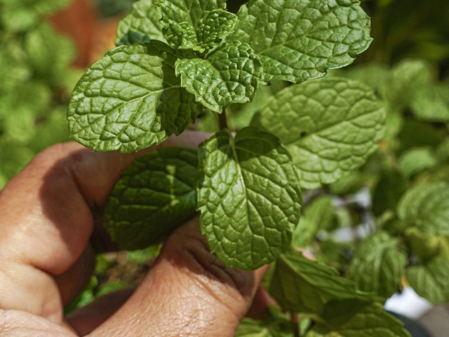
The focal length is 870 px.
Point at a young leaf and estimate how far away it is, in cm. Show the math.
Position in the image: (303, 29)
Edge pixels: (234, 28), (369, 31)
Apparent size = √((369 - 234)² + (31 - 28)²) = 135 px
Real size ≈ 3.1 cm
Depth = focal length × real size / apparent size = 870 × 3.1 / 135 = 20.0 cm
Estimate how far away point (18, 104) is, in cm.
36.2
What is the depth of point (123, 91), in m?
0.20
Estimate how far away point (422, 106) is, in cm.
29.8
